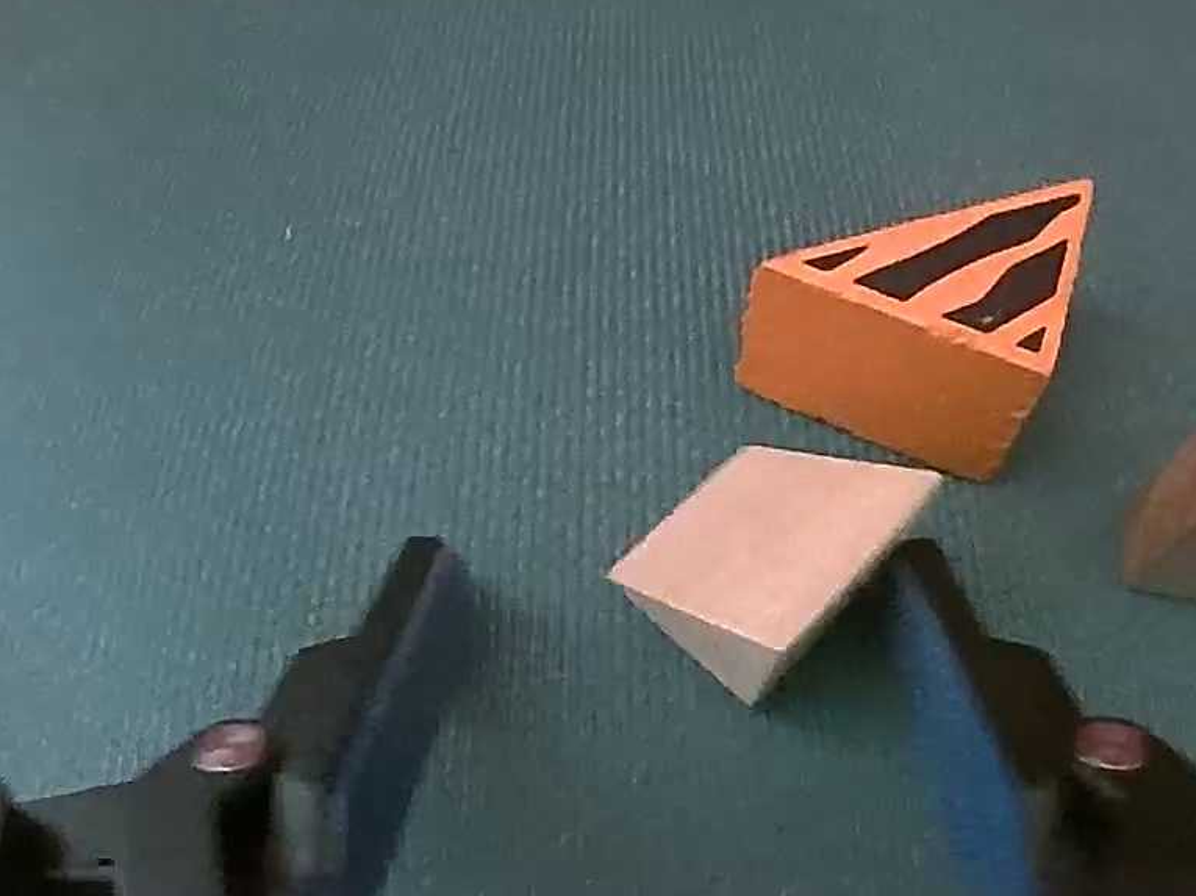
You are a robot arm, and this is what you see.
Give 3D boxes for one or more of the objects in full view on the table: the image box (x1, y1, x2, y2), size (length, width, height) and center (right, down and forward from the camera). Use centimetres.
1. wooden triangular block: [610, 446, 941, 704]; [3.6, 2.5, 2.1]; [2.2, 1.4, 12.3] cm
2. orange triangular block: [738, 180, 1093, 480]; [5.2, 2.9, 3.0]; [4.9, -1.1, 13.1] cm

